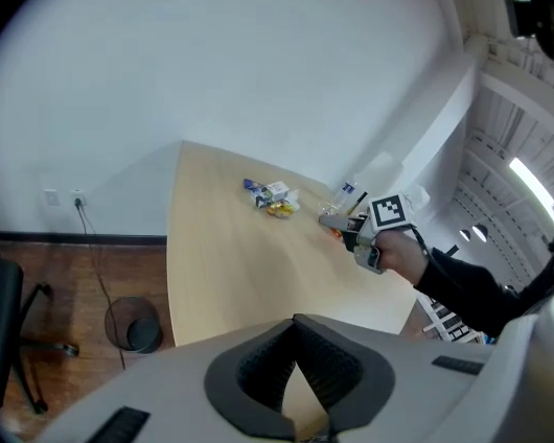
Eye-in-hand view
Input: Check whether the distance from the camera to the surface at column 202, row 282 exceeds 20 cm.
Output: Yes.
